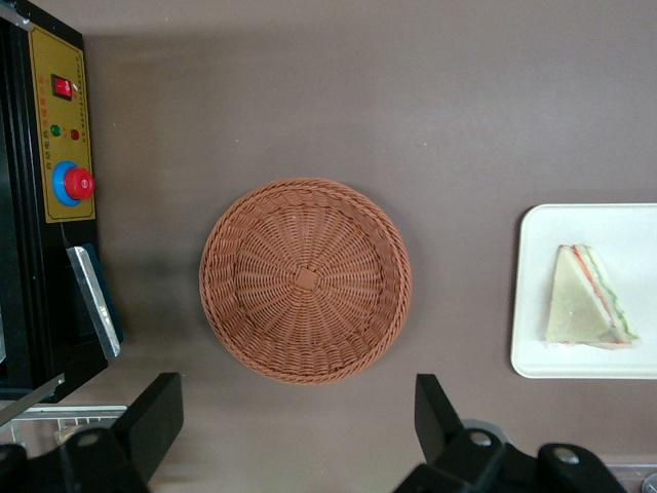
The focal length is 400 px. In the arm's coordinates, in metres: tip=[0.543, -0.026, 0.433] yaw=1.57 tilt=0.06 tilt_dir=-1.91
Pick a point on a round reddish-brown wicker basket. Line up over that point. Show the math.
Round reddish-brown wicker basket: at (304, 274)
Spot straight below the gripper: (336, 245)
Gap right in the picture ≈ -0.047 m
Gap up in the picture ≈ -0.042 m
Picture right, in the arm's axes = (cos(yaw), sin(yaw)) = (cos(1.57), sin(1.57)) = (0.001, 1.000)
Picture up, in the arm's axes = (-sin(yaw), cos(yaw)) = (-1.000, 0.001)
Move = gap right * picture right + gap up * picture up = -0.047 * (0.001, 1.000) + (-0.042) * (-1.000, 0.001) = (0.042, -0.047) m
New position = tip + move = (0.543, -0.026) + (0.042, -0.047) = (0.585, -0.073) m
Length of the move = sqrt(0.042^2 + (-0.047)^2) = 0.063 m
Lined up before the move (within 0.02 m)? 0.063 >= 0.02, so no
